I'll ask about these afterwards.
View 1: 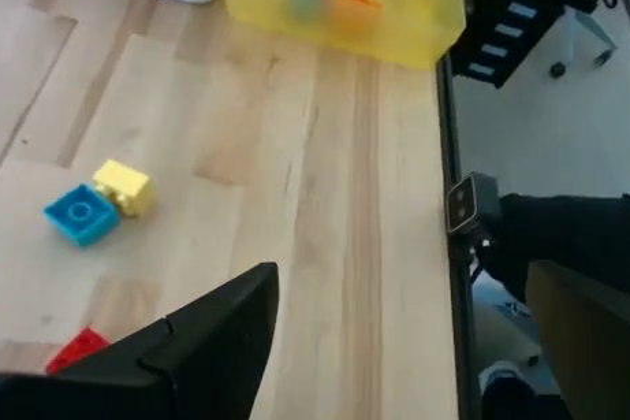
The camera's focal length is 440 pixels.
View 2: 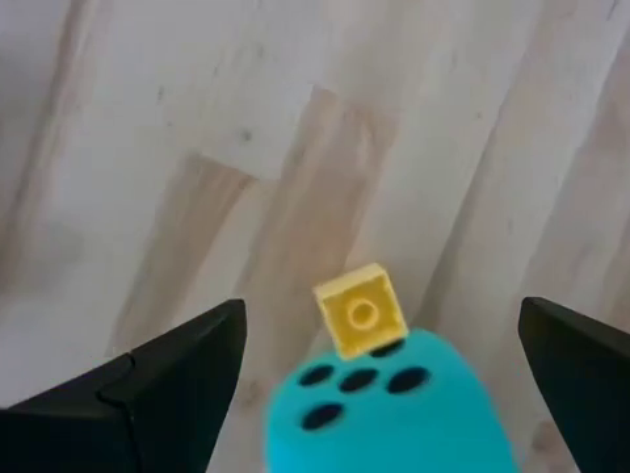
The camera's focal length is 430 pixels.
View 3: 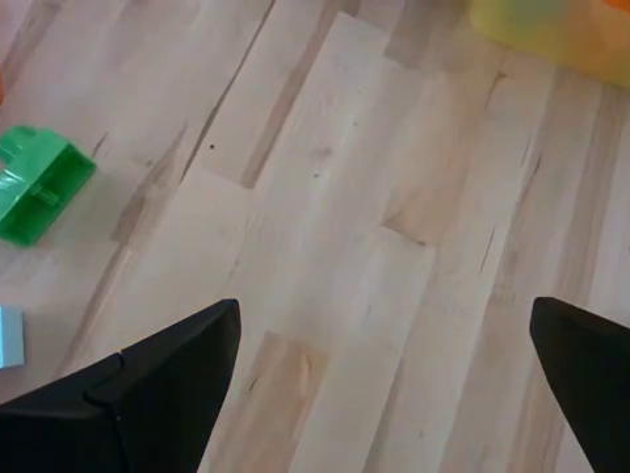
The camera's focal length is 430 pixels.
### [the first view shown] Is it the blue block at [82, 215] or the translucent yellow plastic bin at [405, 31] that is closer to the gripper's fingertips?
The blue block.

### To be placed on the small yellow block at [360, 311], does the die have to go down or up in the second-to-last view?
Up.

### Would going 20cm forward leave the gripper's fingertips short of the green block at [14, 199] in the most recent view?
Nope.

